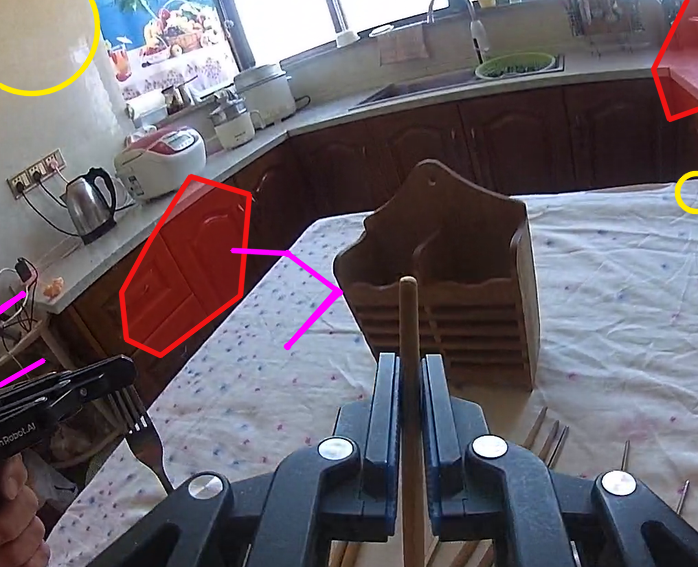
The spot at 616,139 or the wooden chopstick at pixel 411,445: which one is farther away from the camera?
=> the spot at 616,139
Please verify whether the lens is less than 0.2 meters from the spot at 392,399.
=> yes
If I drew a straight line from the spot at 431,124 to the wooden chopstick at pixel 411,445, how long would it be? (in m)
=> 1.400 meters
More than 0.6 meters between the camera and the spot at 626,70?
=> yes
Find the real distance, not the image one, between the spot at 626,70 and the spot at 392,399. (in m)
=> 1.323 meters
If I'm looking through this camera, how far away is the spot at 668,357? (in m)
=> 0.281 meters
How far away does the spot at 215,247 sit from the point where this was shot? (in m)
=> 1.359 meters
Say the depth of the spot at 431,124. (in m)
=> 1.351 meters
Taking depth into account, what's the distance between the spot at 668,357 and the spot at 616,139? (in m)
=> 1.096 meters
